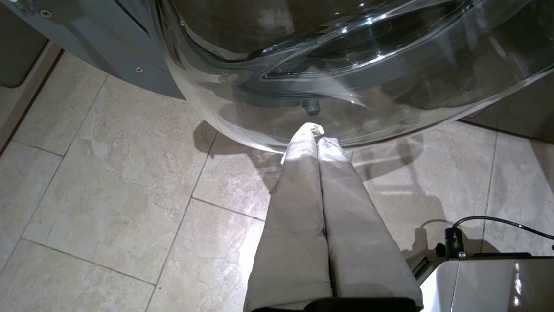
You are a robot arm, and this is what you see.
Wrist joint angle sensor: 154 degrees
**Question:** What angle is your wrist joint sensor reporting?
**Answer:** My wrist joint sensor is reporting 154 degrees.

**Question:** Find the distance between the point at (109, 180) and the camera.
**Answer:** 0.776m

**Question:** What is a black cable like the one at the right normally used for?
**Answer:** Carrying power or data.

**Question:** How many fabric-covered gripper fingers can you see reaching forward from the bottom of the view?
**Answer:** I can see two fabric-covered gripper fingers.

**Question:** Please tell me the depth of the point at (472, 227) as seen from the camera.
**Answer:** 0.710m

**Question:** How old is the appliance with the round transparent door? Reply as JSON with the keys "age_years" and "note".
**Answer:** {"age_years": null, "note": "The age can't be told from the photo."}

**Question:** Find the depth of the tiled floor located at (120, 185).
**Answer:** 0.771m

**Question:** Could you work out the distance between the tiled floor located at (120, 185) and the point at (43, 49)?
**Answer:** 0.426m

